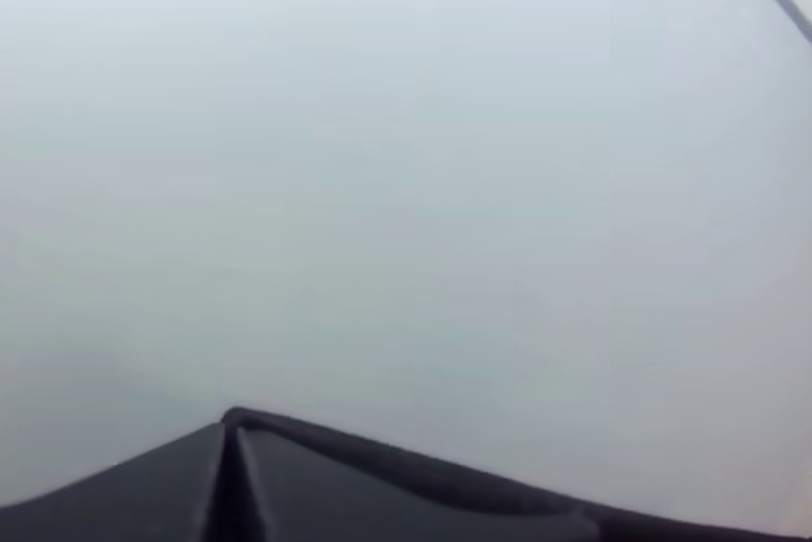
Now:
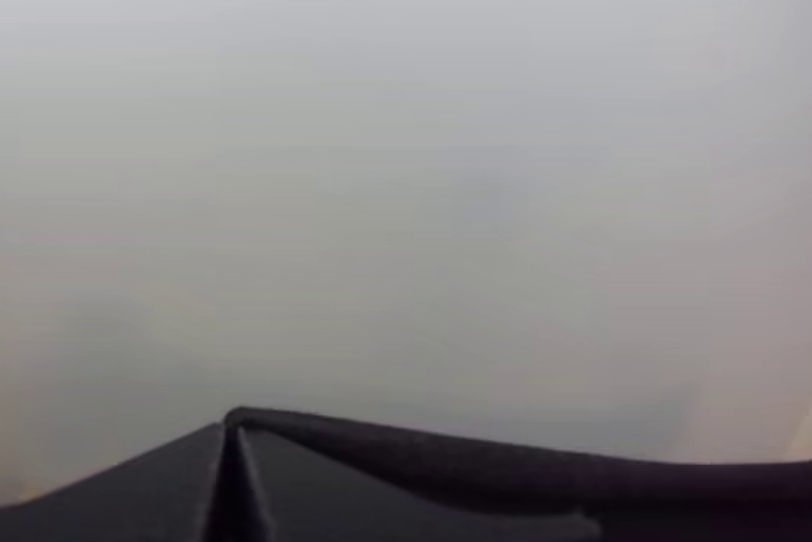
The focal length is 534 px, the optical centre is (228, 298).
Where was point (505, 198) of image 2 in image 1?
[474, 383]
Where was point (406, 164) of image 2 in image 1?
[378, 342]
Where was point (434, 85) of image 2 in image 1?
[420, 268]
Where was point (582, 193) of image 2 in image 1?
[554, 383]
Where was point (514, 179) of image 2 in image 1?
[486, 367]
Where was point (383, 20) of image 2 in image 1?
[378, 194]
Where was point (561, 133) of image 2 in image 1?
[542, 324]
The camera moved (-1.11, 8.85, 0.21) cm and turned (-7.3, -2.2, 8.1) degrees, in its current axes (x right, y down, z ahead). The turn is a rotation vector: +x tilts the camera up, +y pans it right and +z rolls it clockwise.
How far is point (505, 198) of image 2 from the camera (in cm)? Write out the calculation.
Match in image 1: (474, 383)
Lens distortion: too large to triangulate
Estimated depth: about 48.3 cm
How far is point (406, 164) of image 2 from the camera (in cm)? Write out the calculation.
Match in image 1: (378, 342)
Lens distortion: too large to triangulate
Estimated depth: about 49.1 cm
